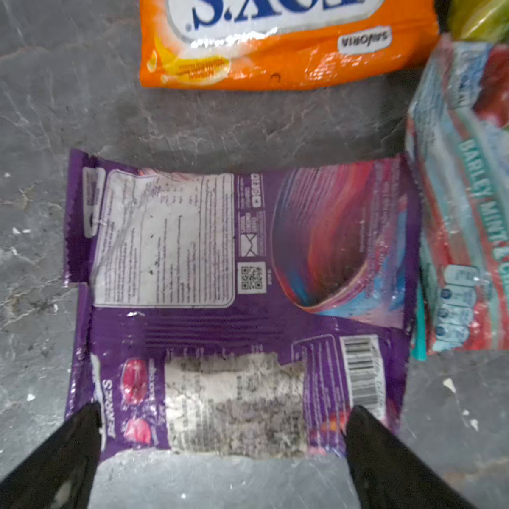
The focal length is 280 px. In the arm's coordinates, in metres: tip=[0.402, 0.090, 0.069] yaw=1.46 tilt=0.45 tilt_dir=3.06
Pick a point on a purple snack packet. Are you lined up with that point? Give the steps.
Purple snack packet: at (245, 301)
Going straight down, the gripper lands at: (229, 396)
Gap right in the picture ≈ 0.006 m
Gap up in the picture ≈ 0.033 m
Picture right, in the arm's axes = (cos(yaw), sin(yaw)) = (cos(1.46), sin(1.46)) = (0.111, 0.994)
Picture up, in the arm's axes = (-sin(yaw), cos(yaw)) = (-0.994, 0.111)
Move = gap right * picture right + gap up * picture up = 0.006 * (0.111, 0.994) + 0.033 * (-0.994, 0.111) = (-0.032, 0.010) m
Target = tip + move = (0.402, 0.090) + (-0.032, 0.010) = (0.370, 0.100) m
Distance to move = sqrt((-0.032)^2 + 0.010^2) = 0.034 m
Lined up (within 0.02 m)? 0.034 >= 0.02, so no
